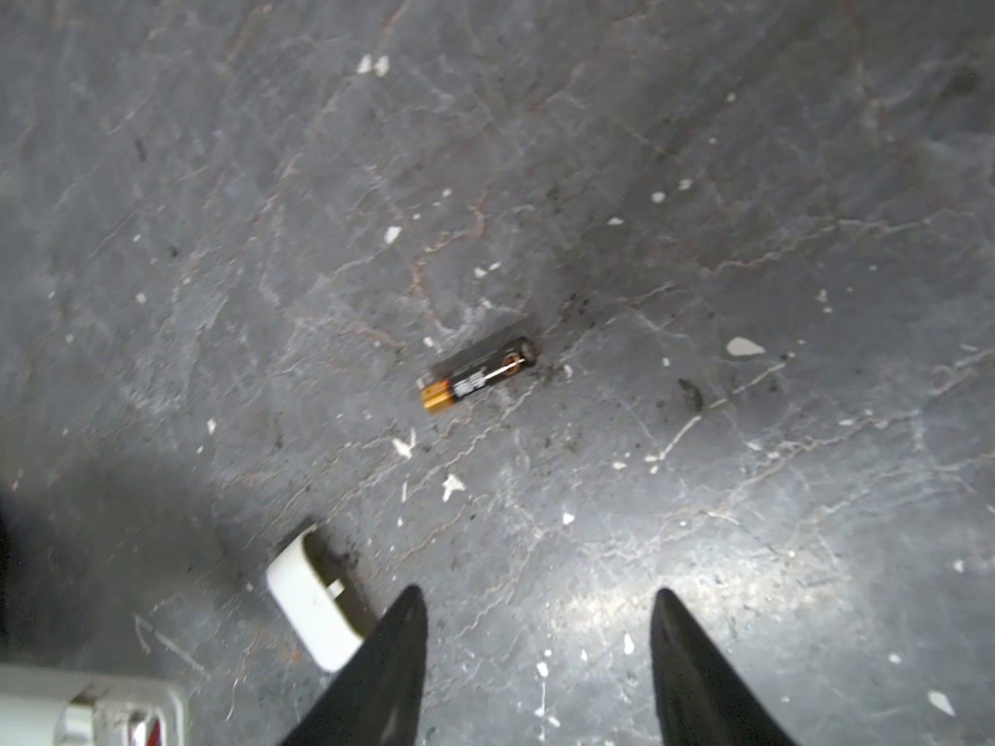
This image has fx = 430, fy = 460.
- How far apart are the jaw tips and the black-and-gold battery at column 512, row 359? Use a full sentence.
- The separation between the fingertips and the black-and-gold battery at column 512, row 359 measures 0.068m.
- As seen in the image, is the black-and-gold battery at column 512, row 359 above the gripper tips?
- Yes.
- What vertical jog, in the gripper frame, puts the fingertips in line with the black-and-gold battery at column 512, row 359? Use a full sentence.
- For the arm to point straight at the black-and-gold battery at column 512, row 359, its up/down shift in the gripper frame is 0.025m up.
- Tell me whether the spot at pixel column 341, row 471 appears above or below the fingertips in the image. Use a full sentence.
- In the image, the spot at pixel column 341, row 471 is above the fingertips.
